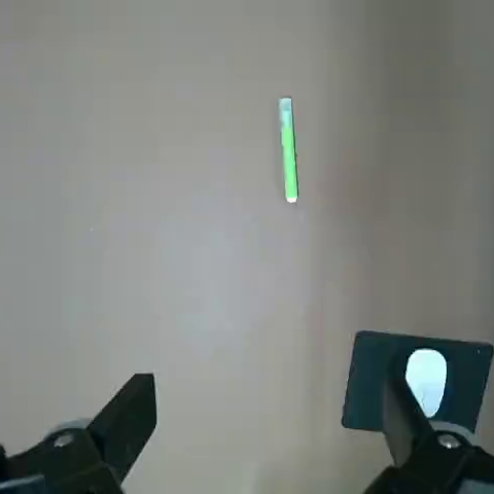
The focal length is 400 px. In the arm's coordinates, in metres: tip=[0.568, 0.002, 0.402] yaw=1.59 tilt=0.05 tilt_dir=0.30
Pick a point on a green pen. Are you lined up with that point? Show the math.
Green pen: at (287, 138)
Where the gripper would land: (288, 240)
Gap right in the image ≈ 0.001 m
Gap up in the image ≈ 0.135 m
Image right, in the arm's axes = (cos(yaw), sin(yaw)) = (cos(1.59), sin(1.59)) = (-0.019, 1.000)
Image up, in the arm's axes = (-sin(yaw), cos(yaw)) = (-1.000, -0.019)
Move = gap right × image right + gap up × image up = 0.001 × (-0.019, 1.000) + 0.135 × (-1.000, -0.019) = (-0.135, -0.002) m
Target = tip + move = (0.568, 0.002) + (-0.135, -0.002) = (0.433, 0.000) m
Distance to move = √((-0.135)² + (-0.002)²) = 0.135 m
Lined up (within 0.02 m)? 0.135 ≥ 0.02, so no
